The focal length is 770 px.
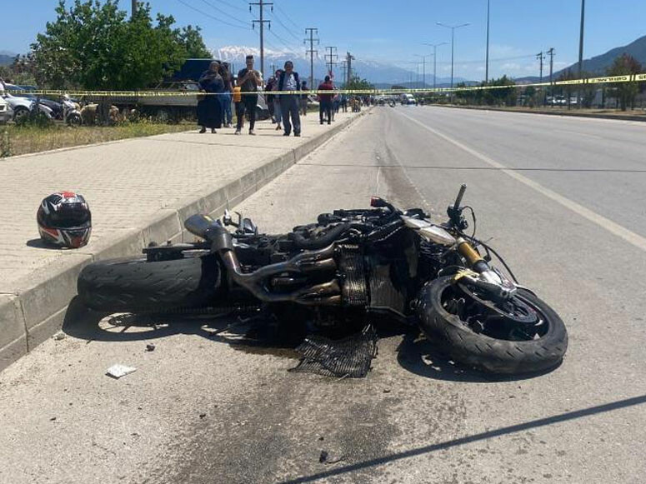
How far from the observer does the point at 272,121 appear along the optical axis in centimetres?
3192

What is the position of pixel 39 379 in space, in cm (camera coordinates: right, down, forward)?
(-147, 72, 413)

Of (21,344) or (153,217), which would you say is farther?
(153,217)

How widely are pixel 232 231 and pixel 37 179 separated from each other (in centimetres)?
472

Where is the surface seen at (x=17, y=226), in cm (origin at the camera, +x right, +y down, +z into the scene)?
(-255, -13, 662)

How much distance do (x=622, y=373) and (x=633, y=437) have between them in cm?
75

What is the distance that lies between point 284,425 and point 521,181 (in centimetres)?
922

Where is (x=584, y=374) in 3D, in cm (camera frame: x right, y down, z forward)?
(138, 70, 398)

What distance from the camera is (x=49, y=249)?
18.7 ft

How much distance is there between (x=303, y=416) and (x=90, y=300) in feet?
6.18

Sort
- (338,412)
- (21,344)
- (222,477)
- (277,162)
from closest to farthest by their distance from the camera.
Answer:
(222,477) → (338,412) → (21,344) → (277,162)

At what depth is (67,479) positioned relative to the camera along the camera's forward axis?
10.2ft

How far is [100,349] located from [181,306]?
55 centimetres

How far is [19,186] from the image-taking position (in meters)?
9.04

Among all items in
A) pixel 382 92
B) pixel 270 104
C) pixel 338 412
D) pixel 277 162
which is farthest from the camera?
pixel 382 92

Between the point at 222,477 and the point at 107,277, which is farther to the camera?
the point at 107,277

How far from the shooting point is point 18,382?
4.08 m

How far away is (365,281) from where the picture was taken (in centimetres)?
446

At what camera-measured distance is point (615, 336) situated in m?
4.55

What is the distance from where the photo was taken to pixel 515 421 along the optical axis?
3.48m

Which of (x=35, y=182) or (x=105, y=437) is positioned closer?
(x=105, y=437)

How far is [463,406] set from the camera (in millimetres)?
3669

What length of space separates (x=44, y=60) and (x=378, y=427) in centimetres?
2512
